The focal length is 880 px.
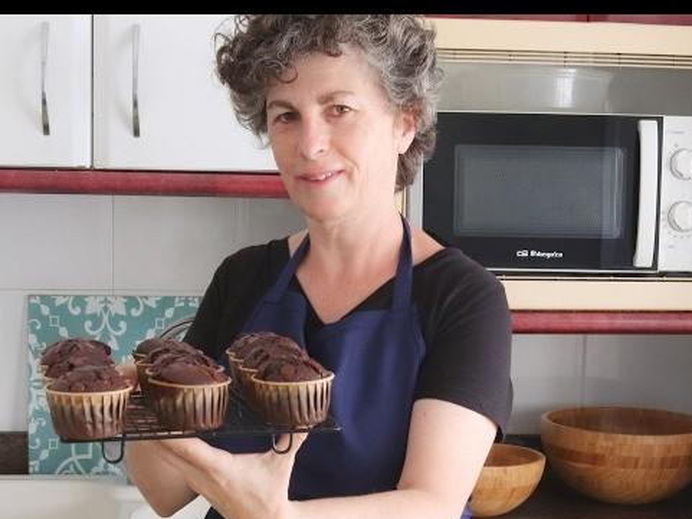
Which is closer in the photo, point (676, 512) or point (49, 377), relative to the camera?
point (49, 377)

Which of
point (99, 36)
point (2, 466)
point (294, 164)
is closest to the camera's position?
point (294, 164)

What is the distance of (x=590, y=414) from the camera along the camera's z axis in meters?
1.57

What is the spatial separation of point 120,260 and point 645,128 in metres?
0.93

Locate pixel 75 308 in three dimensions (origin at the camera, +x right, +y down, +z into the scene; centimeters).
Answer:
(-49, 9, 160)

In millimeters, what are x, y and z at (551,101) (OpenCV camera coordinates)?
(317, -244, 1354)

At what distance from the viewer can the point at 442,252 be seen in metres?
1.00

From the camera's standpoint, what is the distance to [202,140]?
51.8 inches

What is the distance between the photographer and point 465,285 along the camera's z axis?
95cm

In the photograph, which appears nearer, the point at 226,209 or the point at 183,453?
the point at 183,453

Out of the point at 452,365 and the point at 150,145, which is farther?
the point at 150,145

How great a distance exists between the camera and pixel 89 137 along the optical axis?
1.31m

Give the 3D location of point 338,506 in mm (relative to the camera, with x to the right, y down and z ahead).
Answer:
(-6, 223, 791)

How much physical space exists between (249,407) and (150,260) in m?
0.77

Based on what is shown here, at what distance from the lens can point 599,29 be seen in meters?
1.32

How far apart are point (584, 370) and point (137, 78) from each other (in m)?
0.95

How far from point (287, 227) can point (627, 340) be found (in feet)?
2.19

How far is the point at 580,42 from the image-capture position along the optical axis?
4.36 ft

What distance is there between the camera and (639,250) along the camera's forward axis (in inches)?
52.8

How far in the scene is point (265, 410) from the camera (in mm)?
837

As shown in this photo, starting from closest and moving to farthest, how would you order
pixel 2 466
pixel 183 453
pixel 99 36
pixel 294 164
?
pixel 183 453 < pixel 294 164 < pixel 99 36 < pixel 2 466

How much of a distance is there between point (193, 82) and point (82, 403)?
65 cm

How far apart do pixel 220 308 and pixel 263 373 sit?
0.86 feet
